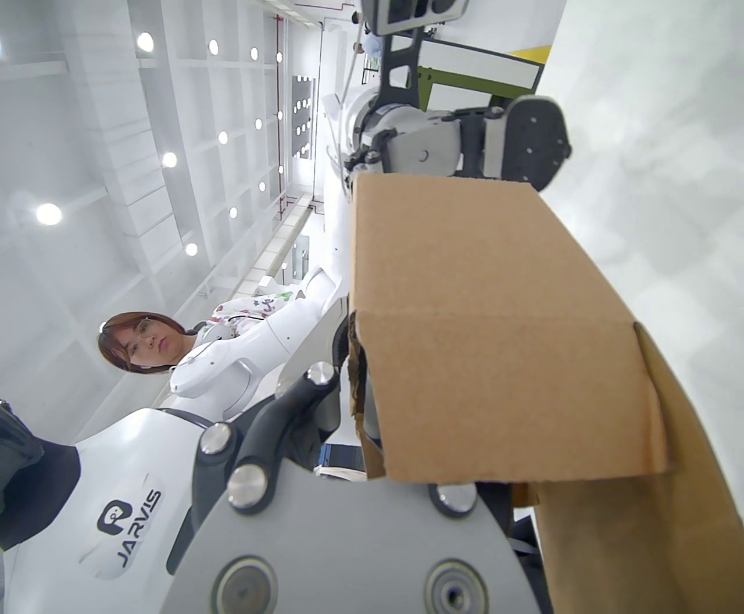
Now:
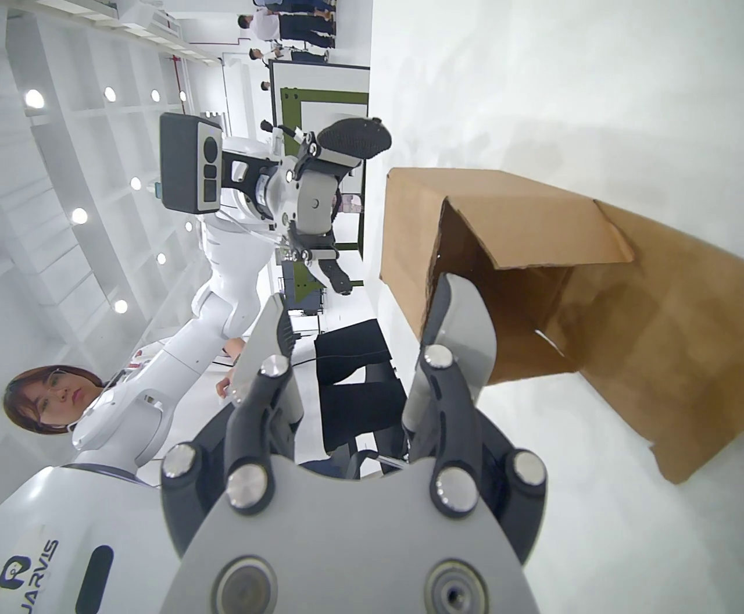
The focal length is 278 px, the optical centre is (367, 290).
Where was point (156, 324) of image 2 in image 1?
[218, 271]
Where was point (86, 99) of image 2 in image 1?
[191, 49]
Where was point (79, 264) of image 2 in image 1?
[163, 204]
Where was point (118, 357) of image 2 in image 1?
[181, 294]
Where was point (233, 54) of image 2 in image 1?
[335, 19]
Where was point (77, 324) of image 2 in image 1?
[152, 258]
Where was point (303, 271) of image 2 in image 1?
hidden
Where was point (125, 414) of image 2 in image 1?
[221, 372]
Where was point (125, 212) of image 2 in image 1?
[209, 163]
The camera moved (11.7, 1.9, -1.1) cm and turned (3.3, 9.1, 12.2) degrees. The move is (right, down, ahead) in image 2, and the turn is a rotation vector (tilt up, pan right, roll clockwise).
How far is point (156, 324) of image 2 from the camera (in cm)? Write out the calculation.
Same point in image 1: (218, 271)
Lens distortion: too large to triangulate
Depth ≈ 521.6 cm
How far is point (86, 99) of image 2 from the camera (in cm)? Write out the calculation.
Same point in image 1: (191, 49)
Lens distortion: too large to triangulate
Depth ≈ 358.4 cm
